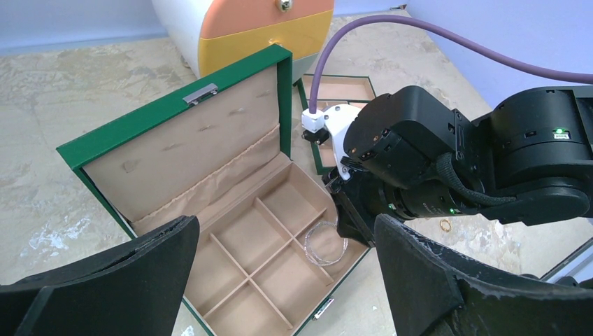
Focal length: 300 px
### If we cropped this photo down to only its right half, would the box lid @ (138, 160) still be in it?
no

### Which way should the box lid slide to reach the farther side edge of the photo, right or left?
right

